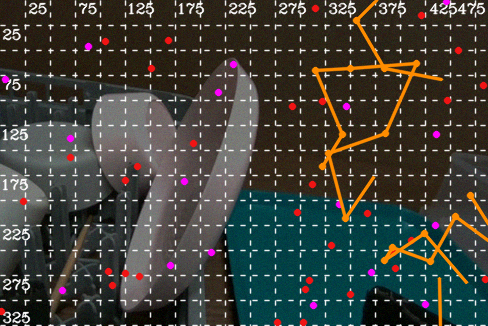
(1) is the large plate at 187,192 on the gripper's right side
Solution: No
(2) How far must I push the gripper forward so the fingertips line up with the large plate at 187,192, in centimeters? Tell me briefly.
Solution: 17.3 cm from the fingertips.
